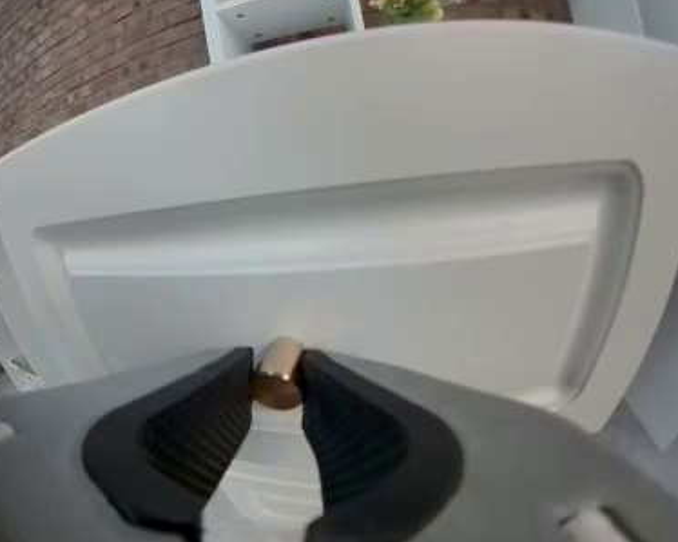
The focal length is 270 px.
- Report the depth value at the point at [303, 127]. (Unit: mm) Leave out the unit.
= 81
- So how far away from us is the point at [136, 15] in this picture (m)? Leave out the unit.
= 0.497
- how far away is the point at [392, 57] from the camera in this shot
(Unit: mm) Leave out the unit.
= 70
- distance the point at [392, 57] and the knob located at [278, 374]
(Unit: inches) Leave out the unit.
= 4.6
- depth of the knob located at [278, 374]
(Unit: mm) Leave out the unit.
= 101
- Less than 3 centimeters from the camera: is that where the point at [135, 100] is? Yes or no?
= no
